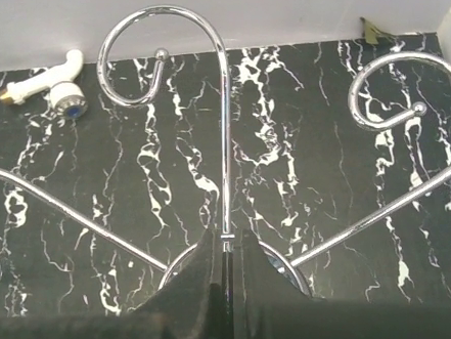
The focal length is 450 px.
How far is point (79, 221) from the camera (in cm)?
49.6
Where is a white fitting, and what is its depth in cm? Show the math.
Position in the image: (64, 72)
Endpoints: (4, 102), (83, 59)
Size in the image = √((83 − 4)² + (102 − 59)²) = 90 px
Real size ≈ 10.6 cm
Depth = focal length × real size / size in the image = 450 × 10.6 / 90 = 53.0 cm
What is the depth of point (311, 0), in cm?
51.3
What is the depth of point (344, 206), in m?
0.508
